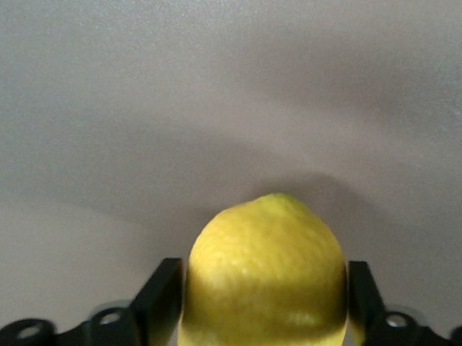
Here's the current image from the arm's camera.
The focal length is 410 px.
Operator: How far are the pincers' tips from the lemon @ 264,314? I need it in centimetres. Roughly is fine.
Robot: 4 cm
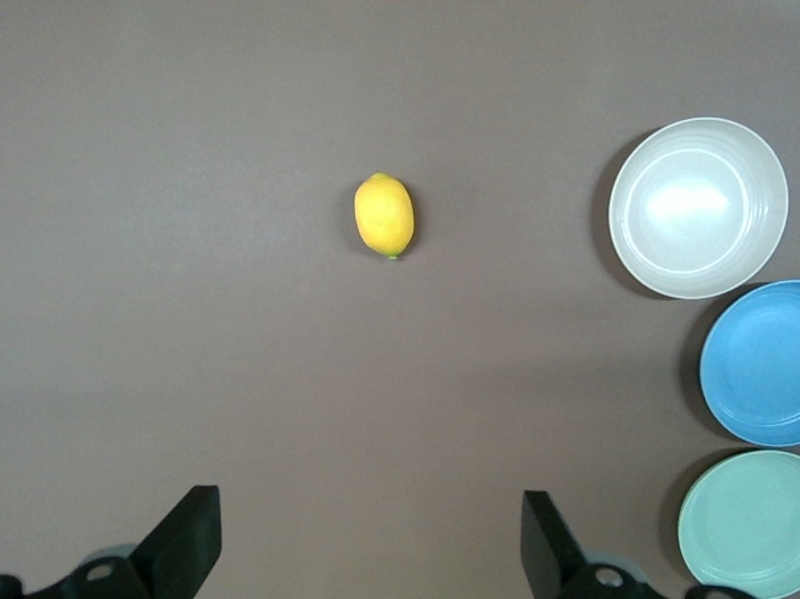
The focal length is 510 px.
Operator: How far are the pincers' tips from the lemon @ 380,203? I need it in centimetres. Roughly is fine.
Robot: 41 cm
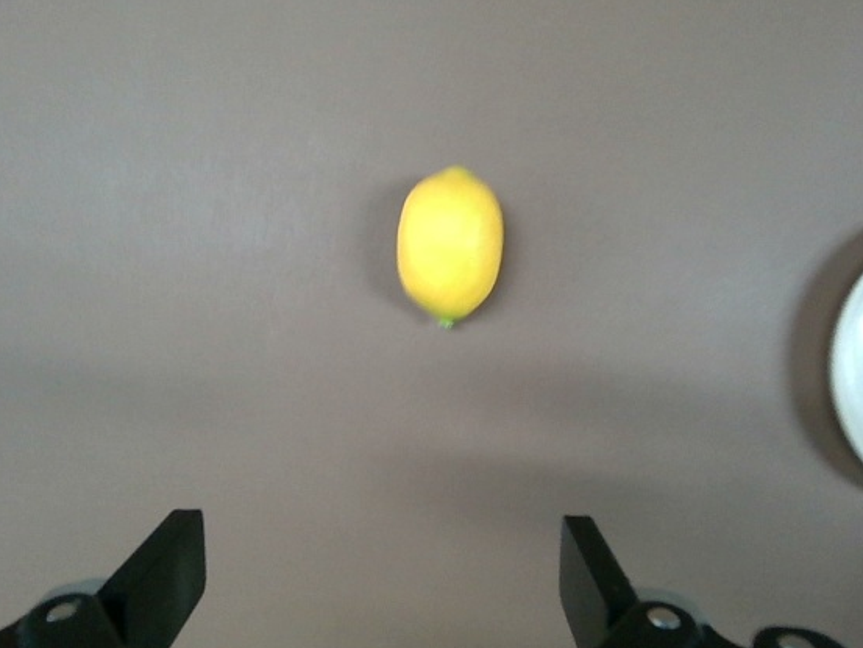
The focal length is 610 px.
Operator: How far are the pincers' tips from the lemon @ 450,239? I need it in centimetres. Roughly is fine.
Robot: 20 cm
